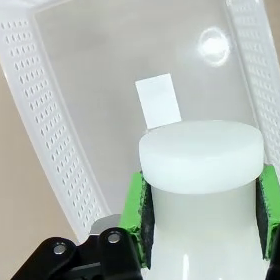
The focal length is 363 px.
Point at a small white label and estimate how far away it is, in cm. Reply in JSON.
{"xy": [159, 98], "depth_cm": 35.4}
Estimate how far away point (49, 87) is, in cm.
33.3
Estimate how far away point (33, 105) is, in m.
0.29
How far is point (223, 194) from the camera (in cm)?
13.1
